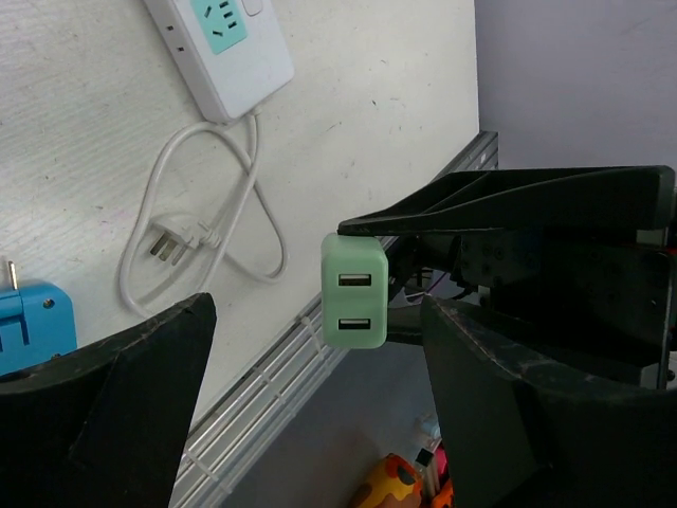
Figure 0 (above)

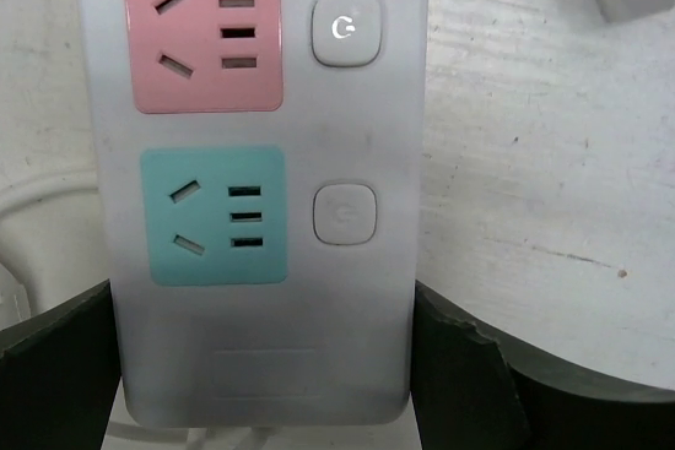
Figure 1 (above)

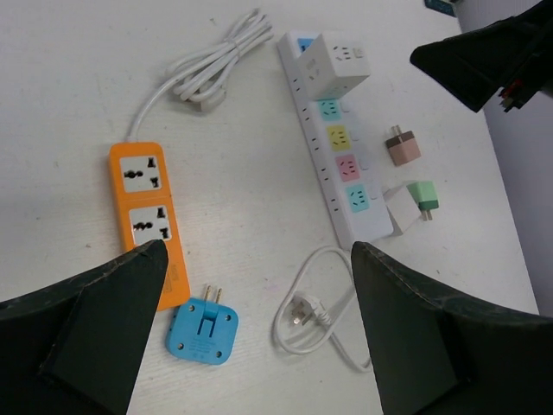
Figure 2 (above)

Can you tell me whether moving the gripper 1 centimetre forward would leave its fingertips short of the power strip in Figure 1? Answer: yes
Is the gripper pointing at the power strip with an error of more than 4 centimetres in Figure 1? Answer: yes
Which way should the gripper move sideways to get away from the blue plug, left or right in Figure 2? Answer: right
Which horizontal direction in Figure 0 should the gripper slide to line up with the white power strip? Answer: left
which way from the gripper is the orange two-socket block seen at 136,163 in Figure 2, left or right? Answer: left
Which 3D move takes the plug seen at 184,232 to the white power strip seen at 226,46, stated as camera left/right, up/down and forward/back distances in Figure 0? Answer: right: 3.1 centimetres, then up: 12.4 centimetres, then back: 1.0 centimetres
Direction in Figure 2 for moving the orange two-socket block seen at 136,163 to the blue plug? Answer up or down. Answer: down
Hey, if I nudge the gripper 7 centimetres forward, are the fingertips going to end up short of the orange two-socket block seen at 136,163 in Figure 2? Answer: yes
